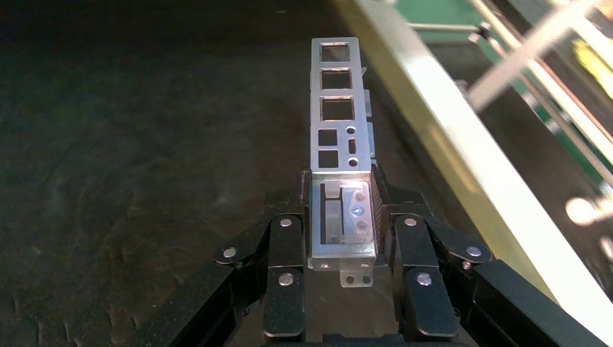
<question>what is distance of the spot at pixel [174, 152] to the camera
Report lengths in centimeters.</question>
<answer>22.2 cm</answer>
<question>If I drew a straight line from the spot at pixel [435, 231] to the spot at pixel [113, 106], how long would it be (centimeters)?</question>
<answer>20.0 cm</answer>
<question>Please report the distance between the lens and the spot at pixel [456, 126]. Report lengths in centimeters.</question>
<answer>44.4 cm</answer>
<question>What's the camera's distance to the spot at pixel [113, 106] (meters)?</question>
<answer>0.220 m</answer>
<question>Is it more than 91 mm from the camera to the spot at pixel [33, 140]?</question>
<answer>yes</answer>
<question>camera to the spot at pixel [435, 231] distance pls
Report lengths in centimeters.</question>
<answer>11.4 cm</answer>
